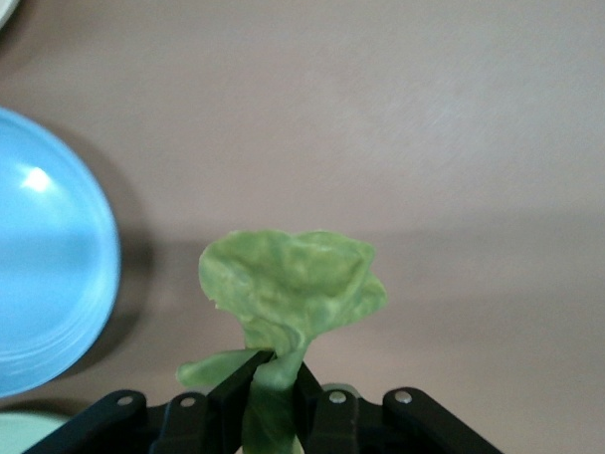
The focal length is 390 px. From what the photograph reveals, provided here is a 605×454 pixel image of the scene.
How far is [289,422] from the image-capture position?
0.10m

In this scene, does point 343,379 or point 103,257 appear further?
point 343,379

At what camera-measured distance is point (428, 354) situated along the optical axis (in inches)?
12.07

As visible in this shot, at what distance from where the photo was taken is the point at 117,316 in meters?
0.29

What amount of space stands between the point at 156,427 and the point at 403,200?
23.1 cm

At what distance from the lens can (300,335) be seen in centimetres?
12.6

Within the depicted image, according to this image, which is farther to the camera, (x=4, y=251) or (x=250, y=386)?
(x=4, y=251)

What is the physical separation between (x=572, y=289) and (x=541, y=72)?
170mm

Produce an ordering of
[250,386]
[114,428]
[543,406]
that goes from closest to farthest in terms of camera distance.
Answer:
[114,428] → [250,386] → [543,406]

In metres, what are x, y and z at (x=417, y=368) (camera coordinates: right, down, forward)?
(0.092, 0.114, 0.308)

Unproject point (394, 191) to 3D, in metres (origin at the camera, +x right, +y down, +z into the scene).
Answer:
(0.069, -0.026, 0.287)

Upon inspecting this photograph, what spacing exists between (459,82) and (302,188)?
13.8 centimetres

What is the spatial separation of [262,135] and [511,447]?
0.33 m

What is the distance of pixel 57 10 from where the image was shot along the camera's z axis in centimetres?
25.9

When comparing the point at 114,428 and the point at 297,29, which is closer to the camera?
the point at 114,428

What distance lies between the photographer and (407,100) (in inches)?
10.96

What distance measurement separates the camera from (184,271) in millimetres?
289

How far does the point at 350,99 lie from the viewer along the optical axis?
27.7 centimetres

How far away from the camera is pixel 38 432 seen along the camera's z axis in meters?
0.28

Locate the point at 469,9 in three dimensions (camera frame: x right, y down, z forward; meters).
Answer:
(0.119, -0.156, 0.272)

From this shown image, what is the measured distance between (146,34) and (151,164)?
0.09 metres

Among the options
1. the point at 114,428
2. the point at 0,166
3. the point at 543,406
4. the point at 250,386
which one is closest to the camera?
the point at 114,428

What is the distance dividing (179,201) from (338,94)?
139mm
